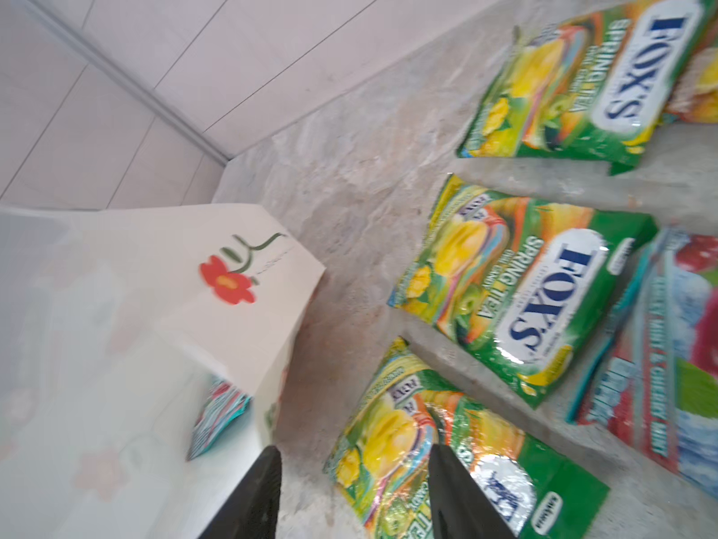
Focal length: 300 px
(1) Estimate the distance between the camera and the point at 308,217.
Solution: 0.475m
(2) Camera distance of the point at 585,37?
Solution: 0.261m
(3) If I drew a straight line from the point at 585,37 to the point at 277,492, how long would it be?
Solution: 0.359m
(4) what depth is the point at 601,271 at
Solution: 0.199m
